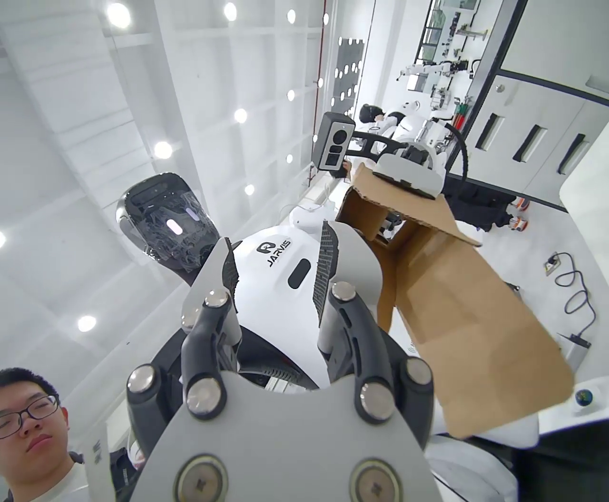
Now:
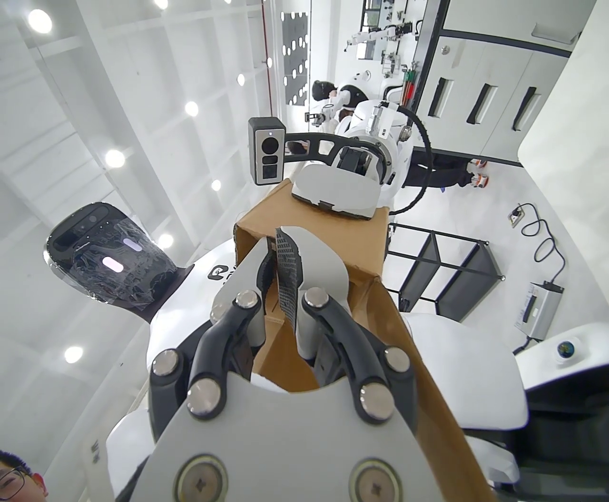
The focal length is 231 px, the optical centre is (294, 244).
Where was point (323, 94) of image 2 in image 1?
[370, 117]
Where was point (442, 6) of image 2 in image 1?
[502, 48]
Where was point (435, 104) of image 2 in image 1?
[483, 138]
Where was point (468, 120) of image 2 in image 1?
[514, 158]
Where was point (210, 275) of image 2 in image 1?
[259, 249]
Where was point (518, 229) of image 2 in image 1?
[552, 278]
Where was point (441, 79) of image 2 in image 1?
[493, 114]
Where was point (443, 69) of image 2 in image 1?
[495, 106]
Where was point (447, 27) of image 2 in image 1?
[505, 68]
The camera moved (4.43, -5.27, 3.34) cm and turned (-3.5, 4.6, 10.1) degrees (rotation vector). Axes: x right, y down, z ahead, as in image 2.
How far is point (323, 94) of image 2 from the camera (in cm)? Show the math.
Match in image 1: (370, 117)
Lens distortion: small
Corrected for the turn = (370, 117) rotated by (3.5, -4.6, -10.1) degrees = (328, 91)
Shift in x = 328 - 323 = 5 px, too small to triangulate
Estimated depth ~ 210.5 cm
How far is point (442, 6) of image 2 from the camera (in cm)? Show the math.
Match in image 1: (502, 48)
Lens distortion: too large to triangulate
Estimated depth ~ 57.1 cm
